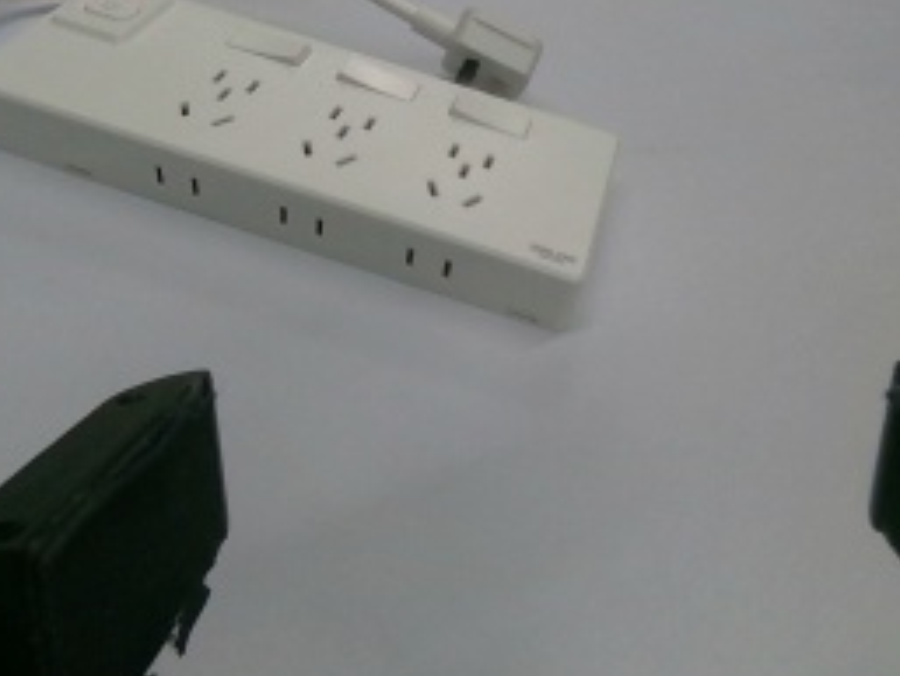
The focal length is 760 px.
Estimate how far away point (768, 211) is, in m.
0.32
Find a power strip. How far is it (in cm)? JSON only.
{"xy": [414, 176], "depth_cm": 25.3}
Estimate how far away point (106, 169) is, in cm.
25.6
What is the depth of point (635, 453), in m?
0.23
